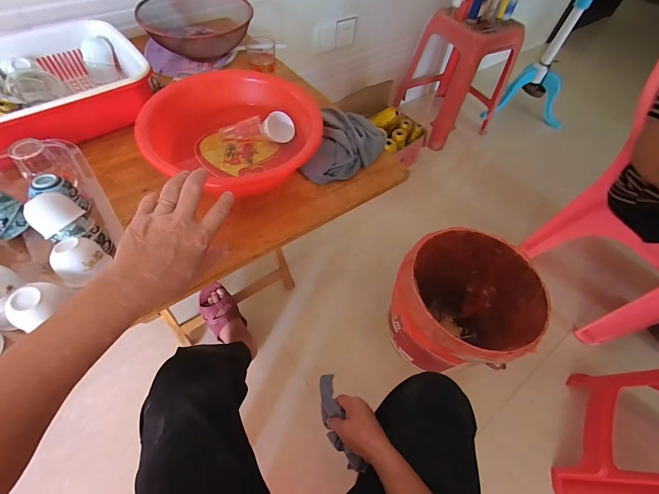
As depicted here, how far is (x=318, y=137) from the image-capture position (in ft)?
1.543

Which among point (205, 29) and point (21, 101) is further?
point (205, 29)

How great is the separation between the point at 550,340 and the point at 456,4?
4.032 feet

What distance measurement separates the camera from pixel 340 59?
115.6 cm

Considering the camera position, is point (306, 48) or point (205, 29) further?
point (306, 48)

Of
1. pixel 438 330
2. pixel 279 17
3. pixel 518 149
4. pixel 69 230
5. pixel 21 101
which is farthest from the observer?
pixel 518 149

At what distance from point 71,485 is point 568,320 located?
145.3cm

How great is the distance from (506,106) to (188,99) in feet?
5.690

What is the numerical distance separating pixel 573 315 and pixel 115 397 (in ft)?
4.580

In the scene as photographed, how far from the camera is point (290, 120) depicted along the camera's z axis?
1.766 ft

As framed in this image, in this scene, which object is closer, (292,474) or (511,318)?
(292,474)

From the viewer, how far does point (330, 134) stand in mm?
538

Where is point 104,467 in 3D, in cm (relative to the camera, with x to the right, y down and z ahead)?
(-52.8, 51.6, 70.9)

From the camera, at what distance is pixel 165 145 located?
1.522 feet

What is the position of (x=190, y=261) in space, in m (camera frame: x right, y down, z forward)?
(-0.136, 0.015, 0.298)

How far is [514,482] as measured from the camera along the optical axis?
78.8 cm

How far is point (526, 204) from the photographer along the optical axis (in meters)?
1.226

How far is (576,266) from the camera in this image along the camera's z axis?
1.119 meters

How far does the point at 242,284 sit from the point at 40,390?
787mm

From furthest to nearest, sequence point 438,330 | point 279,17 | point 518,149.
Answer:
point 518,149, point 279,17, point 438,330

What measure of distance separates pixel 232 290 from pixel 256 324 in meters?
0.139

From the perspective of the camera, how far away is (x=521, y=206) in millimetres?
1240

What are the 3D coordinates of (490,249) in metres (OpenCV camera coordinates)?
(0.423, 0.007, 0.834)
